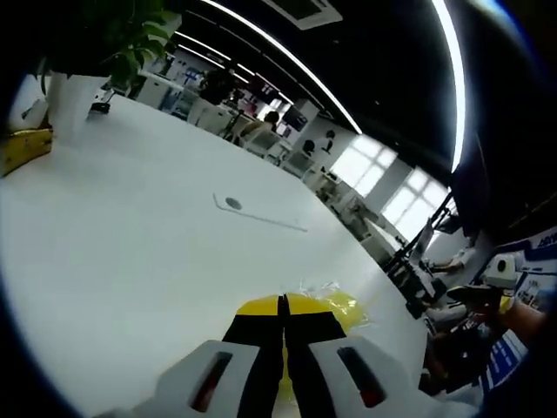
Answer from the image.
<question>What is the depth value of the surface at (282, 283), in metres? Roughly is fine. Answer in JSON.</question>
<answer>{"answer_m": 0.3}</answer>
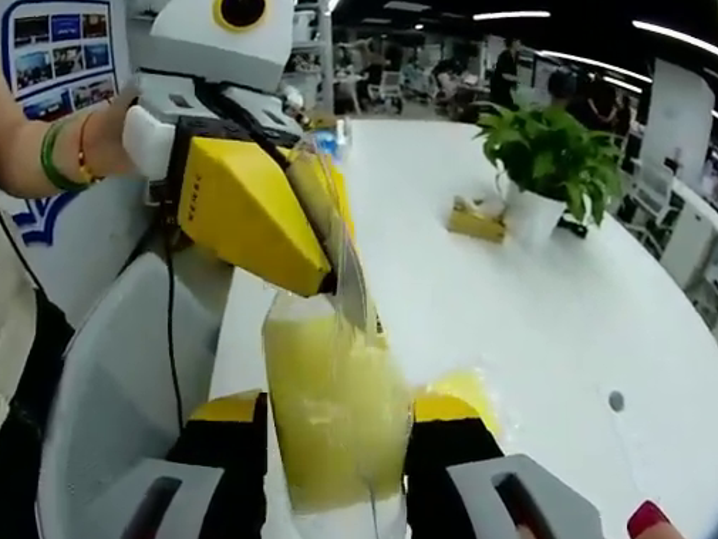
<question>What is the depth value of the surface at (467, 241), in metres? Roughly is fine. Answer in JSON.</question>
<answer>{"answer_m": 0.6}</answer>
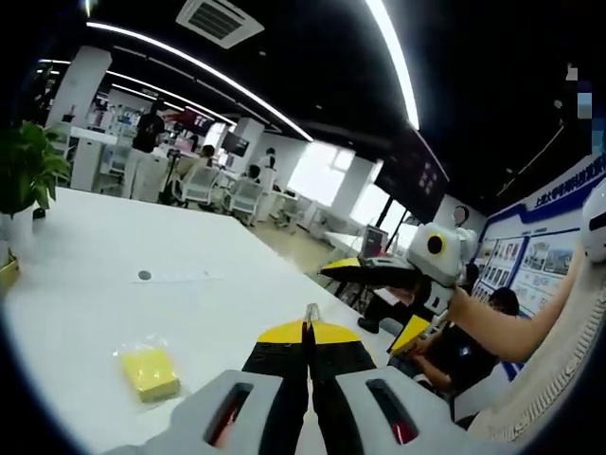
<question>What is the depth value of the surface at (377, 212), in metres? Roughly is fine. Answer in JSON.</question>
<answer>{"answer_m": 4.8}</answer>
